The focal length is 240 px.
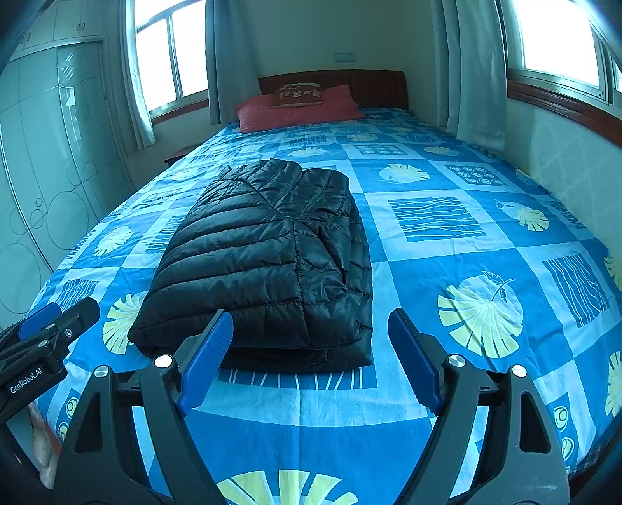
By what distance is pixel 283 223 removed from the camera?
0.750ft

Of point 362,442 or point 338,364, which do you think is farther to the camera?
point 338,364

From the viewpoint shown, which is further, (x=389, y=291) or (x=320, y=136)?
(x=320, y=136)

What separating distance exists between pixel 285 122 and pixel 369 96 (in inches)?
29.62

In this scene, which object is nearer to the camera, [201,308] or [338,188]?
[201,308]

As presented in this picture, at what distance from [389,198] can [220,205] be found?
33.1 cm

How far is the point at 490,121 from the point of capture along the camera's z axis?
52.9cm

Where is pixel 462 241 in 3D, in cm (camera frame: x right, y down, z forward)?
(24.6, -1.7, 33.5)

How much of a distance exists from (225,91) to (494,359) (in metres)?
2.061

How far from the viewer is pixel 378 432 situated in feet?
0.490

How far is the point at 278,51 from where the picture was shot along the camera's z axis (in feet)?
4.433

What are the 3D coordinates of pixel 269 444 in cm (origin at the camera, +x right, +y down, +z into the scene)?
(-3.5, 16.0, 14.7)

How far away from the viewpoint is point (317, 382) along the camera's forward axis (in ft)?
0.644

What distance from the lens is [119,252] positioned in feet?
1.297

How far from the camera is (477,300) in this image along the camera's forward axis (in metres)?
0.247

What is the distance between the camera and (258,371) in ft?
0.684

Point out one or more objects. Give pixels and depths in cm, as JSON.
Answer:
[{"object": "jacket", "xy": [268, 256], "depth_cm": 19.1}]

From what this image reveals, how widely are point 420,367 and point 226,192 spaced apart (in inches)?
12.76
